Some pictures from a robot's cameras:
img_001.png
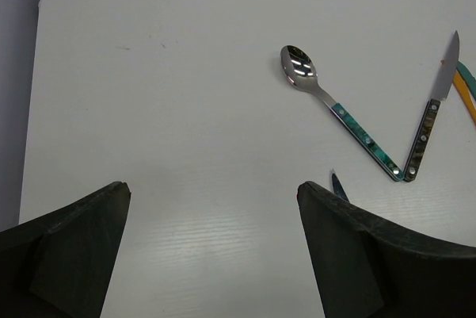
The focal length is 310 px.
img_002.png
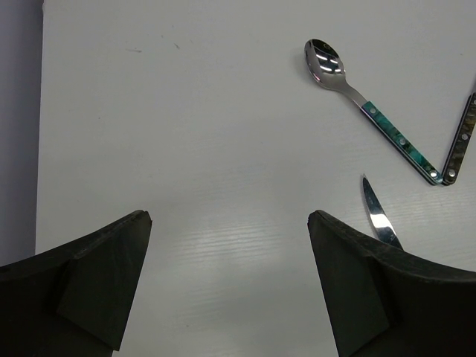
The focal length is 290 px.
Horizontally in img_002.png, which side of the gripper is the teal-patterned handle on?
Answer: Right.
